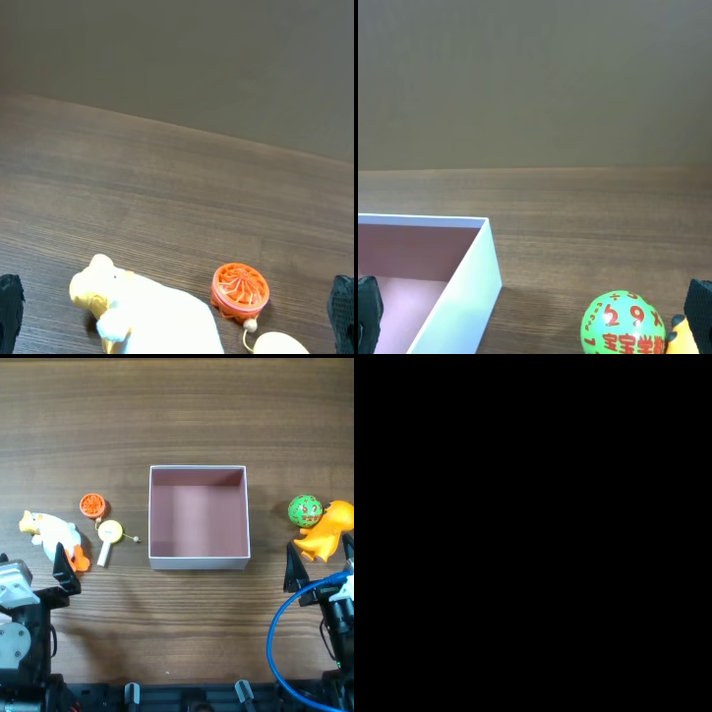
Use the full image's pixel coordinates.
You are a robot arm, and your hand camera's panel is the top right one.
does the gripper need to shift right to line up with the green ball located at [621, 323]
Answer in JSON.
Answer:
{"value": true}
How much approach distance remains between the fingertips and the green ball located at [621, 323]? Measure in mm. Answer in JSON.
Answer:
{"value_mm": 93}
